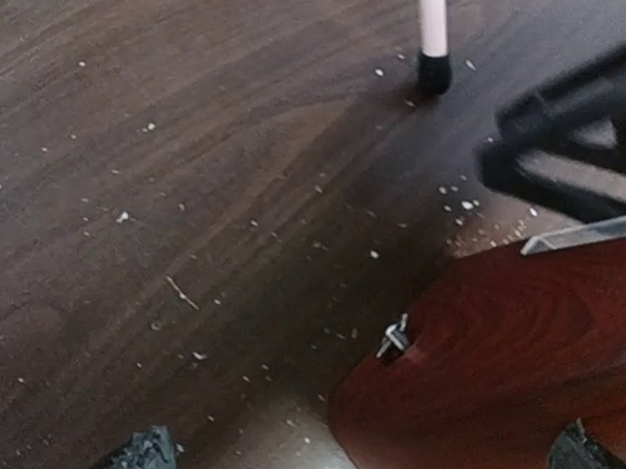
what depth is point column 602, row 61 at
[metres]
The depth is 0.181 metres.
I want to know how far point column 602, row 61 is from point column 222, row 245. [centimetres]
I get 19.5 centimetres.
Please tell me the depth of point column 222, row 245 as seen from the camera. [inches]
The camera is 8.2 inches from point column 222, row 245.
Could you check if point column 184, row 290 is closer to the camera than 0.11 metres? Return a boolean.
False
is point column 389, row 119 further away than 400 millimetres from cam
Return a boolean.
False
